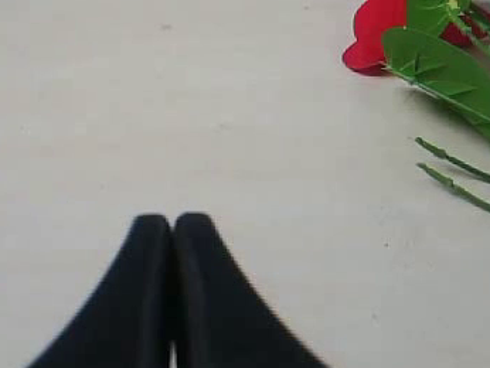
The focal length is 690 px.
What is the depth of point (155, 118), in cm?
41.5
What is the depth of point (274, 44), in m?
0.478
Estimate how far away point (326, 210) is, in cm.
34.6
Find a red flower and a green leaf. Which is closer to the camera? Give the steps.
Red flower: at (381, 13), depth ≈ 44.0 cm
Green leaf: at (425, 60), depth ≈ 38.4 cm
Depths: 38.4 < 44.0
Answer: green leaf
